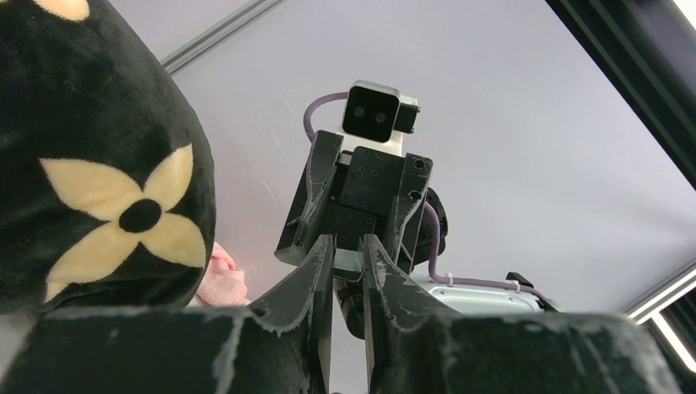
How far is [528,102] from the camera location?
2.553 ft

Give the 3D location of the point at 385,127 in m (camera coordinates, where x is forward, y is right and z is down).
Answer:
(0.289, 0.026, -0.057)

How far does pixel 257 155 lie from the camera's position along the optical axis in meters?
0.79

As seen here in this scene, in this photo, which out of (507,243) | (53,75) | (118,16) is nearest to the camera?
(53,75)

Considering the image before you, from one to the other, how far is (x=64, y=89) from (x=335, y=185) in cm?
20.0

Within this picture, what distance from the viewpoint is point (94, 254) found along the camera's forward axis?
283 millimetres

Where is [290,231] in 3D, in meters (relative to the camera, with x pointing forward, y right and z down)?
(0.235, -0.042, 0.022)

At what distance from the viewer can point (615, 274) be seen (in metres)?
0.76

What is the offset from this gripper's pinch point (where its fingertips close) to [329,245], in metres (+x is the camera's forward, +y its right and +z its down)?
(-0.021, -0.007, -0.001)

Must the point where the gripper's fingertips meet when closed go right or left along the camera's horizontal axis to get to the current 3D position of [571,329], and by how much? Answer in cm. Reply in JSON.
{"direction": "right", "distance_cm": 2.3}

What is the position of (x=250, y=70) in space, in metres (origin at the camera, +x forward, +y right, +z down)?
(0.803, -0.234, -0.291)

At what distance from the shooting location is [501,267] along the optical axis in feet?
2.50

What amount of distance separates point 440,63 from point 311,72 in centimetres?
28.9

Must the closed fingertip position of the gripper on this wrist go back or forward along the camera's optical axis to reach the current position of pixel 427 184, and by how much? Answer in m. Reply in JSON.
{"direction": "forward", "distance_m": 0.099}

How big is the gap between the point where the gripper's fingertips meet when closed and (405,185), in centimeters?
10.6

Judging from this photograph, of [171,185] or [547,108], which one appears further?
[547,108]

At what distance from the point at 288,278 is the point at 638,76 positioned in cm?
244.2

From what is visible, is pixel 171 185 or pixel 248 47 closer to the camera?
pixel 171 185

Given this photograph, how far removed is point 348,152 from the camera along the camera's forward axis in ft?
0.91

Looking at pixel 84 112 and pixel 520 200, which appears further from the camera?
pixel 520 200

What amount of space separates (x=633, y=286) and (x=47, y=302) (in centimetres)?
97.3

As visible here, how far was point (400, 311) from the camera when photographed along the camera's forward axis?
0.07 m

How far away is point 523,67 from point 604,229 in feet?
1.30

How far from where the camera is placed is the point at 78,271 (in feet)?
0.92

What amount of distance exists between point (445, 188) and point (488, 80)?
0.857ft

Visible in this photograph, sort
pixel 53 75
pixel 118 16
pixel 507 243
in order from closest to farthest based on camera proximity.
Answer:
pixel 53 75 < pixel 118 16 < pixel 507 243

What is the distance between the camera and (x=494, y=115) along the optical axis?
30.67 inches
